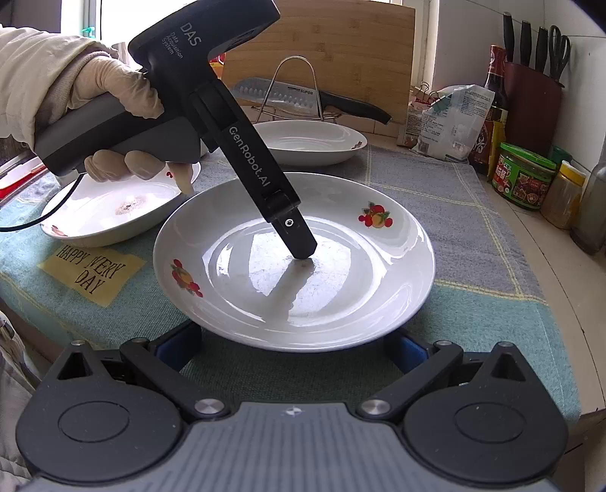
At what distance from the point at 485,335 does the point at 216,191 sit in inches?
9.02

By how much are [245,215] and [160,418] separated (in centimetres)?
19.5

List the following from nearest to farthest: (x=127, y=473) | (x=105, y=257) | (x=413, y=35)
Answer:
(x=127, y=473)
(x=105, y=257)
(x=413, y=35)

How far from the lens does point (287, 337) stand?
14.2 cm

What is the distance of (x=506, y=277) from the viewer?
0.630 feet

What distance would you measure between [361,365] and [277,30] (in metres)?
0.558

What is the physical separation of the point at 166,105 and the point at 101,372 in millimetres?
159

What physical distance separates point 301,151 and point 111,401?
0.298m

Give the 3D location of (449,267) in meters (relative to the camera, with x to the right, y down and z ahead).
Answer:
(0.124, 0.006, 0.202)

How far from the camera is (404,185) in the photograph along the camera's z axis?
0.320 m

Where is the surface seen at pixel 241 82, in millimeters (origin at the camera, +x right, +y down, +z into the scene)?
(-99, -332, 447)

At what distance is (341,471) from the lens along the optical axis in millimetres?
36

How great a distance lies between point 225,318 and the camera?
5.80 inches

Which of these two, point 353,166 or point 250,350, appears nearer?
point 250,350

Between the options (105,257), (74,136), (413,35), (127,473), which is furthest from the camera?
(413,35)

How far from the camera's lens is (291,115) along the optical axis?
0.468m

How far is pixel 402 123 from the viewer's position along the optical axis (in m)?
0.420

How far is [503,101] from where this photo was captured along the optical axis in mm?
319

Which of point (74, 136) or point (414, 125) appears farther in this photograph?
point (414, 125)

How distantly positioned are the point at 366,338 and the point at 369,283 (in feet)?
0.226

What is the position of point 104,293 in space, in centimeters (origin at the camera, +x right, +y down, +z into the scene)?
(-13.6, 2.5, 16.9)

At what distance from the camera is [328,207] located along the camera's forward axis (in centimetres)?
23.8

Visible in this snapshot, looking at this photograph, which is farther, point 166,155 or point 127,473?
point 166,155
